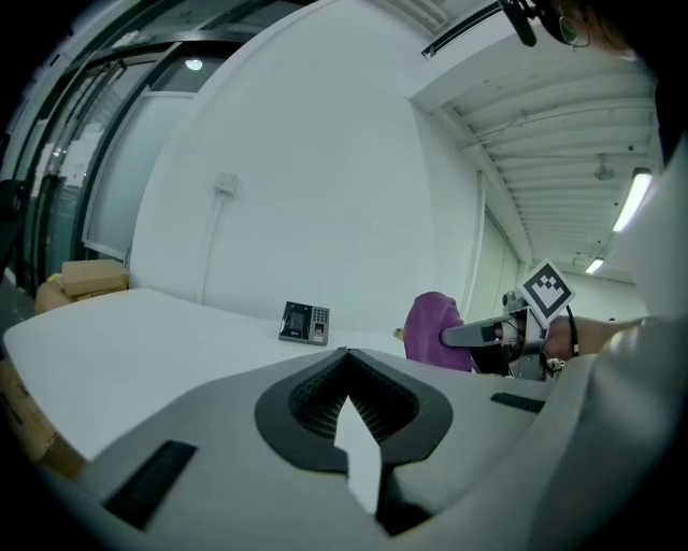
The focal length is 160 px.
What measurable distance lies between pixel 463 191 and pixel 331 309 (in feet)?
5.037

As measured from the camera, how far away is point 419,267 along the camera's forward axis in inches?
39.24

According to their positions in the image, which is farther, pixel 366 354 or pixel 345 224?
pixel 345 224

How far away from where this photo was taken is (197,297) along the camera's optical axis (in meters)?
0.527

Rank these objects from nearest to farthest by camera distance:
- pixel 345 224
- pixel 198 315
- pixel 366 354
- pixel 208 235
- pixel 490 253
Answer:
pixel 366 354 → pixel 198 315 → pixel 208 235 → pixel 345 224 → pixel 490 253

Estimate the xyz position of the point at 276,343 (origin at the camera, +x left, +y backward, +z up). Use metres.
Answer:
(0.199, -0.436, -0.203)

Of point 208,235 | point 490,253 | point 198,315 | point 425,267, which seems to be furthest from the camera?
point 490,253

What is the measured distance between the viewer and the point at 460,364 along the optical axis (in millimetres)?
194

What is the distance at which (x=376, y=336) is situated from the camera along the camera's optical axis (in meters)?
0.717

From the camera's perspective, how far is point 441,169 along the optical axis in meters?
1.019

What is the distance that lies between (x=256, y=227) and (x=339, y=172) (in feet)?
1.518

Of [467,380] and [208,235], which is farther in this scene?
[208,235]

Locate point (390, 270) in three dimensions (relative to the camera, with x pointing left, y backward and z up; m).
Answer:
(-0.261, -0.898, 0.024)

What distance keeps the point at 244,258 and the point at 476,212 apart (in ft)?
6.512

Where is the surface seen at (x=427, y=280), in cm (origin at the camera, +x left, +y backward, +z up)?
(-57.0, -104.7, -3.8)

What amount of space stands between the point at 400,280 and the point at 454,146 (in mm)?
1408

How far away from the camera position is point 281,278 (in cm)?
66.6

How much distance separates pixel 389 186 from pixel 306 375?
0.978 meters

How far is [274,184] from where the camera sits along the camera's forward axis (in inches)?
23.85

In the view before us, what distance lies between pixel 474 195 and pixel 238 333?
2.098 meters

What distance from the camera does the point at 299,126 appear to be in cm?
59.9

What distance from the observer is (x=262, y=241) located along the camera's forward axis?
620mm

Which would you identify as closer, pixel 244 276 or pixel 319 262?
pixel 244 276
